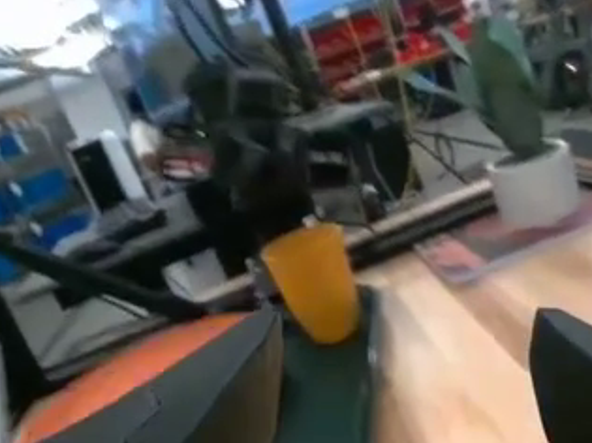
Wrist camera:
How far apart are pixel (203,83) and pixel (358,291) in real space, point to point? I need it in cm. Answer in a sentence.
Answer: Between pixel (203,83) and pixel (358,291), the distance is 27.4 cm.
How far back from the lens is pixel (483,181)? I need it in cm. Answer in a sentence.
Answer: Pixel (483,181) is at a depth of 88.5 cm.
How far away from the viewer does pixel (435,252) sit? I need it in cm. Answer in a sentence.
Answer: The z-distance from the camera to pixel (435,252) is 73.3 cm.
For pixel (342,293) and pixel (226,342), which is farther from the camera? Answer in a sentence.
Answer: For pixel (342,293) versus pixel (226,342), the deeper object is pixel (342,293).
